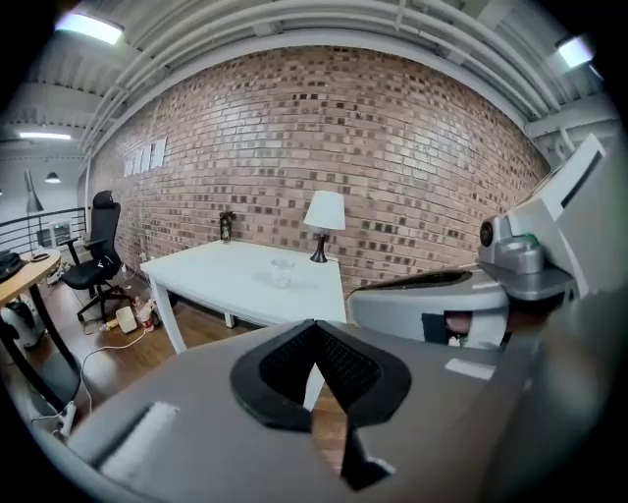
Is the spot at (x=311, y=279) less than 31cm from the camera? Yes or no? No
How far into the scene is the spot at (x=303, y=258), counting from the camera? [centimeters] 82.6cm
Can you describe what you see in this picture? I see a room with a brick wall, a white table holding a lamp and a clear cup, a black office chair to the left, and gripper parts in the foreground.
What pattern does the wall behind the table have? It has rows of reddish-brown bricks, with some darker ones scattered among them.
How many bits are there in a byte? Eight bits.
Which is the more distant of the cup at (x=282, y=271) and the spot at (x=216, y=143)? The spot at (x=216, y=143)
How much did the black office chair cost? I can't tell from the photo.
